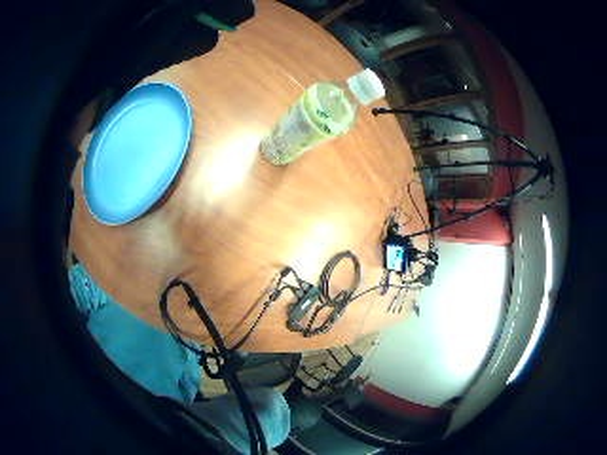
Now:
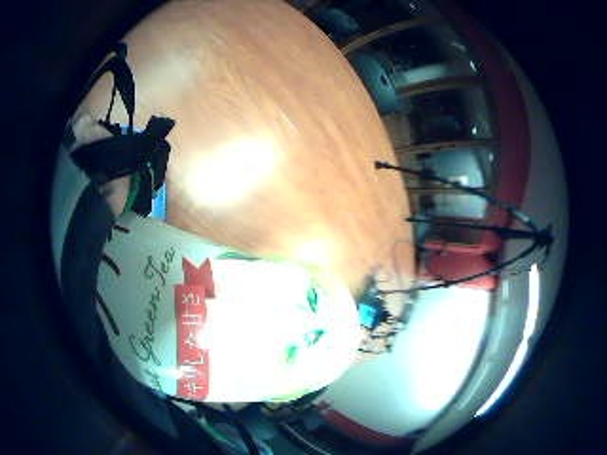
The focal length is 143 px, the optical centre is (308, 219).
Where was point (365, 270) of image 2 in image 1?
[384, 210]
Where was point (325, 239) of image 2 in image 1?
[340, 171]
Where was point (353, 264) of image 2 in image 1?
[372, 202]
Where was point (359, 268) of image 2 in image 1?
[378, 207]
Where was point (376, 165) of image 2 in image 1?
[374, 113]
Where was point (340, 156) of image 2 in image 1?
hidden
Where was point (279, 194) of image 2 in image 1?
hidden
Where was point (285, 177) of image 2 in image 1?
hidden
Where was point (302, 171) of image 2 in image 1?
hidden
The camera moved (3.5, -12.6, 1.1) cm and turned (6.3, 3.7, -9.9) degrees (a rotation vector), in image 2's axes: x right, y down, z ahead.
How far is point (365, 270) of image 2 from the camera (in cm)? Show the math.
Match in image 1: (384, 210)
Lens distortion: too large to triangulate
Depth by eye ≈ 51.8 cm
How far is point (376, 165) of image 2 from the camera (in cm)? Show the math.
Match in image 1: (374, 113)
Lens distortion: too large to triangulate
Depth by eye ≈ 55.2 cm
